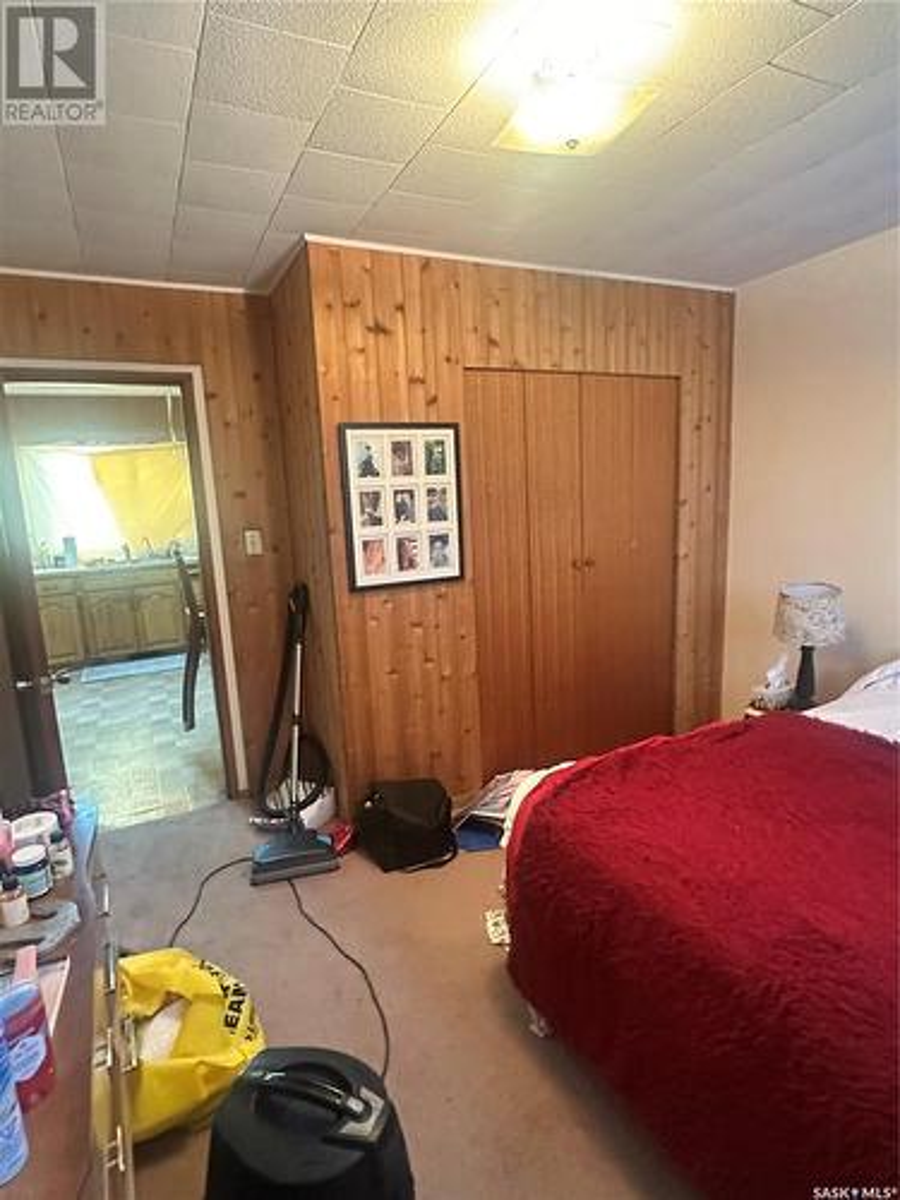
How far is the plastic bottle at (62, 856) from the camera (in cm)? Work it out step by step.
Opposite edges: (60, 832), (65, 878)
Actual span ≈ 10.0 cm
Span in the image = √((65 − 60)² + (878 − 832)²) = 46 px
Focal length ≈ 630 px
Distance from the camera = focal length × actual span / span in the image = 630 × 10.0 / 46 = 137.0 cm
